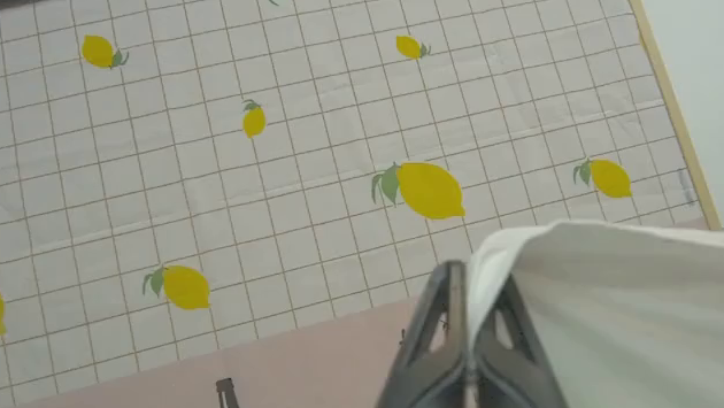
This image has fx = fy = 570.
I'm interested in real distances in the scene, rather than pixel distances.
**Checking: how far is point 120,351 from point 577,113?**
76.0 cm

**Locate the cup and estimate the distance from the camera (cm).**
not in the image

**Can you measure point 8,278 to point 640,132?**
95.7 cm

